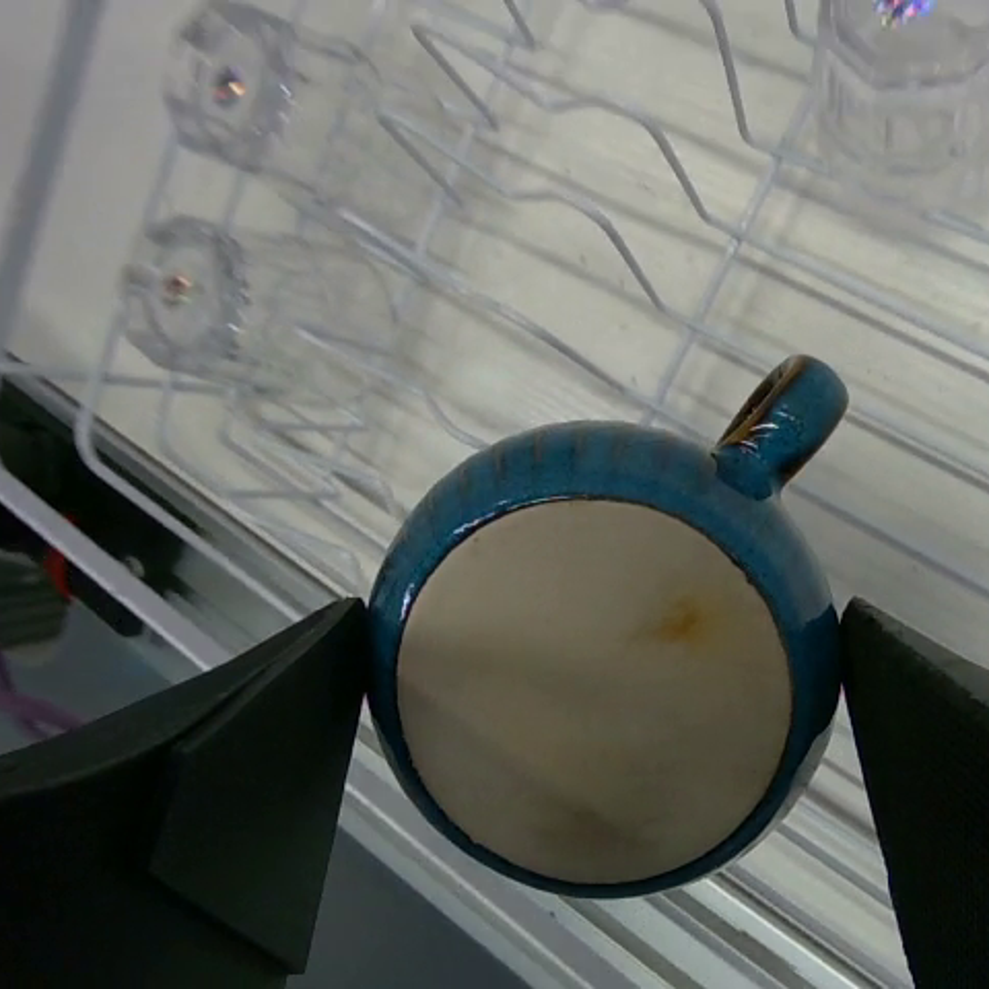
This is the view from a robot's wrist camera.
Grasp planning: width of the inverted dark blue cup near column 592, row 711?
Probably around 7.4 cm.

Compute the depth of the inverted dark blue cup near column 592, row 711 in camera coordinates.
The camera is 12.2 cm from the inverted dark blue cup near column 592, row 711.

